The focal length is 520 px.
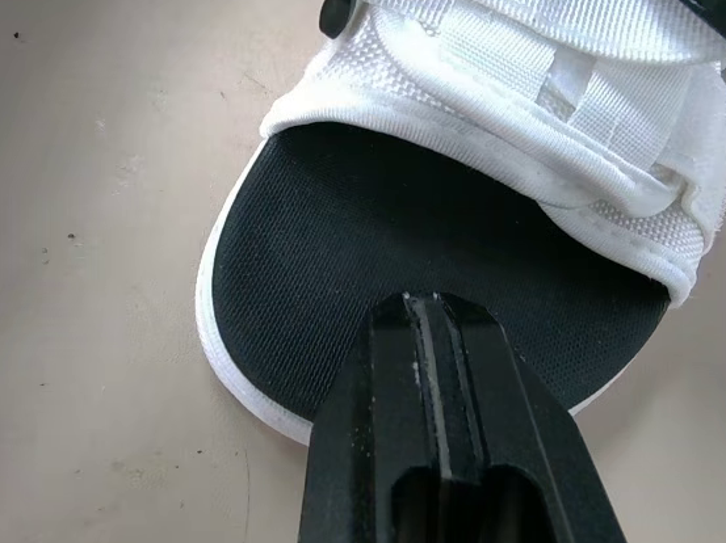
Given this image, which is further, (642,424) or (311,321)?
(642,424)

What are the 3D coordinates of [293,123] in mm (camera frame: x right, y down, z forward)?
(-14, -29, 101)

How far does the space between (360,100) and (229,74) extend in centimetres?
7.0

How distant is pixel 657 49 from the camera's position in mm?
81

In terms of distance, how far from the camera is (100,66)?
0.447 feet

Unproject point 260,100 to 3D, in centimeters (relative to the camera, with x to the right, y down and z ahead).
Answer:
(-2.9, -4.8, 14.2)

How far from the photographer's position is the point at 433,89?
8.5 centimetres

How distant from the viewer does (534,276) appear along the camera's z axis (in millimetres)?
104

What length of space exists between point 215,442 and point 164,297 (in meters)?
0.034

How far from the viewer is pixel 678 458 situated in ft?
0.440

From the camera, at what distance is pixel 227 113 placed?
0.139 meters

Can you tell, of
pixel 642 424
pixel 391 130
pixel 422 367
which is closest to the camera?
pixel 422 367

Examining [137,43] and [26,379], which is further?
[137,43]

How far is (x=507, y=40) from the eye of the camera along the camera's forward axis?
0.274 feet

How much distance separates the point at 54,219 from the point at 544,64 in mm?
110

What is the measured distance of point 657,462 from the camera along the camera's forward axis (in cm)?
13.2

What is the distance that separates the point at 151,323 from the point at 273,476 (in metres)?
0.043

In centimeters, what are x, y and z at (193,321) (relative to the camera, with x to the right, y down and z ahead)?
(-3.8, 1.1, 11.6)

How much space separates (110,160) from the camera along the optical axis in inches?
4.97

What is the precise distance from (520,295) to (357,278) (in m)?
0.034

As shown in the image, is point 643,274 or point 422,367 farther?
point 643,274

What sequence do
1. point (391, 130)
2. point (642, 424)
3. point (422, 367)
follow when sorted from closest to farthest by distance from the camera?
point (422, 367), point (391, 130), point (642, 424)
